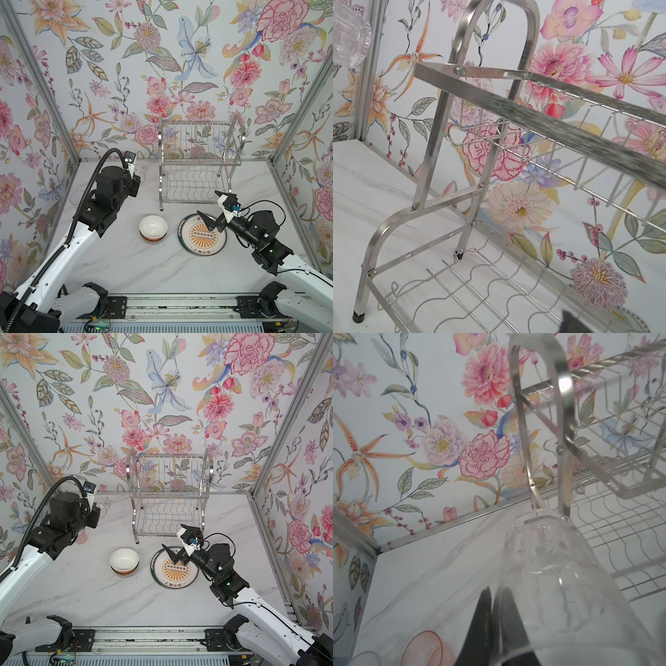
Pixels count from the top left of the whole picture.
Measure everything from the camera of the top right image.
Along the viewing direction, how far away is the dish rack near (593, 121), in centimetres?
The camera is 59 centimetres from the dish rack near (593, 121).
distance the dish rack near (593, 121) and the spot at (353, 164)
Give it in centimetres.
roughly 55 centimetres
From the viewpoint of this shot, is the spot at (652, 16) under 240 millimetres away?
no
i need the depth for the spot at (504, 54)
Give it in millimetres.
The camera is 640 millimetres from the spot at (504, 54).
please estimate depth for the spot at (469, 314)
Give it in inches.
Looks like 18 inches.
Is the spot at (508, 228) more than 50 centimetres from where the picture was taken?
yes
